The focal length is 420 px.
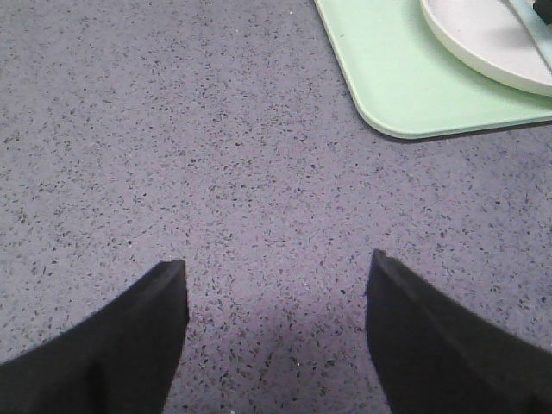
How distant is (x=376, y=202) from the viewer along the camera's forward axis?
0.872ft

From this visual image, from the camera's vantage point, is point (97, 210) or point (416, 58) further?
point (416, 58)

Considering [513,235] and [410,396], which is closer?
[410,396]

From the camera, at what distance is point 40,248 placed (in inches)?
9.43

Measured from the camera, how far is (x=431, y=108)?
0.309 metres

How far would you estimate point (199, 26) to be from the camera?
1.150 ft

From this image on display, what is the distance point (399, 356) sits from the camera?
9.4cm

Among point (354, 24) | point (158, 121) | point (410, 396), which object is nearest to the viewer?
point (410, 396)

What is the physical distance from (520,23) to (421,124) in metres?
0.159

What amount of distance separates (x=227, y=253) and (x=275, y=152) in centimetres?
7.9

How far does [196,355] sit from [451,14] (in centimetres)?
34.1

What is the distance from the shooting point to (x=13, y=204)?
25.4cm

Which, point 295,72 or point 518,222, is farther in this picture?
point 295,72

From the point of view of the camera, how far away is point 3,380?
63mm

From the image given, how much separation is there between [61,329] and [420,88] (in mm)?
282

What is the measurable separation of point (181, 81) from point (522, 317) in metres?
0.266

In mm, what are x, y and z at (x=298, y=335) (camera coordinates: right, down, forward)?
(11, 76, 220)

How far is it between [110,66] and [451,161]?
0.255 meters

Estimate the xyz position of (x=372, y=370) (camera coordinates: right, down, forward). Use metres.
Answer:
(0.047, 0.090, 0.211)

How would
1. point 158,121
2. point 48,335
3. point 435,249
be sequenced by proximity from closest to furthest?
point 48,335
point 435,249
point 158,121

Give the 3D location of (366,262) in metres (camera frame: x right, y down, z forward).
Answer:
(0.051, 0.043, 0.243)

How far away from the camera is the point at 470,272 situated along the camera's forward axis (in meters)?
0.243

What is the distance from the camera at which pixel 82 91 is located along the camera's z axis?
12.01 inches
